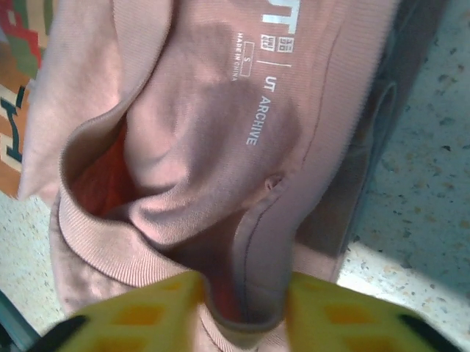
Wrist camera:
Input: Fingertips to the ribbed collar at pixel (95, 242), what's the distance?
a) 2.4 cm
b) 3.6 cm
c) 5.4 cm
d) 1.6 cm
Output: c)
